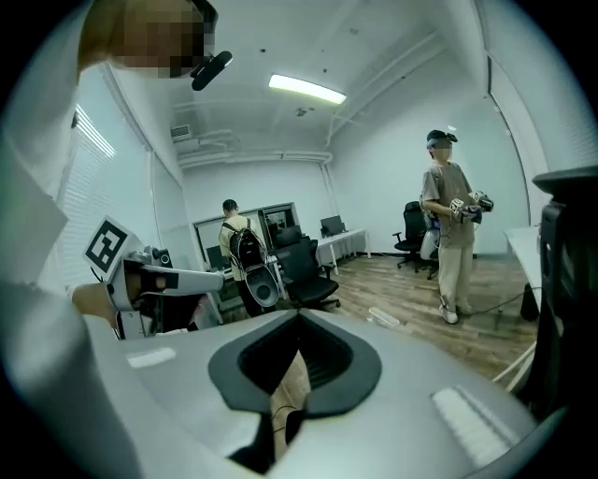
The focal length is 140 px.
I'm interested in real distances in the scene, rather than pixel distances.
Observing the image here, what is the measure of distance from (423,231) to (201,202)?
13.662 ft

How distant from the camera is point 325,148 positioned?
3.605 metres

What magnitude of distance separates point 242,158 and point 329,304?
3.171 meters

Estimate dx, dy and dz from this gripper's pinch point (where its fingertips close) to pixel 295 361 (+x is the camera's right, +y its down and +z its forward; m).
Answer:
(-0.003, 1.068, 0.985)

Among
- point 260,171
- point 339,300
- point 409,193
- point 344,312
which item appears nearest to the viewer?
point 344,312

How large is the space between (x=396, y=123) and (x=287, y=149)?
2416 millimetres

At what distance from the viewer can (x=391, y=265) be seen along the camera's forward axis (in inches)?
103.39

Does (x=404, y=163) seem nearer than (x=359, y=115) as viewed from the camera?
Yes

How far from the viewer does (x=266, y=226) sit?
324.7cm

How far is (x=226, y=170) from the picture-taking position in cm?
274.5

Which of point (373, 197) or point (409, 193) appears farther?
point (373, 197)

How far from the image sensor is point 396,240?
286.7 centimetres

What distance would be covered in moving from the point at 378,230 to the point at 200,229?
4.041 m

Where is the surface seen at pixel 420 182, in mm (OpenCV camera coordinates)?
(2307, -1086, 2071)

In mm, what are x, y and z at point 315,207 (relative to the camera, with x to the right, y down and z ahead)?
(486, -884, 3666)

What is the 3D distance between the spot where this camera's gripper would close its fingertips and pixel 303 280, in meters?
1.817

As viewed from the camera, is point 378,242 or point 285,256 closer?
point 285,256

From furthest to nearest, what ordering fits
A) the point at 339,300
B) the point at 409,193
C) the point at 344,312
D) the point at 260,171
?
1. the point at 260,171
2. the point at 409,193
3. the point at 339,300
4. the point at 344,312

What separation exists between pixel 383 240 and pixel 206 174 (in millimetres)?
4313

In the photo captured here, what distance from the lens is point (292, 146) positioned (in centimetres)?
334.0

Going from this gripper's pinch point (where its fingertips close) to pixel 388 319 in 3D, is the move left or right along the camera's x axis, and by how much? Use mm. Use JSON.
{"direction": "right", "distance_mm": 304}

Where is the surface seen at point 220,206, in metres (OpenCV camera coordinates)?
(-1.563, -0.713, 2.696)

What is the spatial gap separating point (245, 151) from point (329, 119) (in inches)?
87.96

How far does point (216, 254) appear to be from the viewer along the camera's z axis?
2394mm

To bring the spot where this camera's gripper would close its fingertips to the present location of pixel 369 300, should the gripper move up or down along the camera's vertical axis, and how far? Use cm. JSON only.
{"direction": "down", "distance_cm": 76.8}

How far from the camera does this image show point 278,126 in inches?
111.58

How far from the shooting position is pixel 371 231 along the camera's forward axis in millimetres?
3406
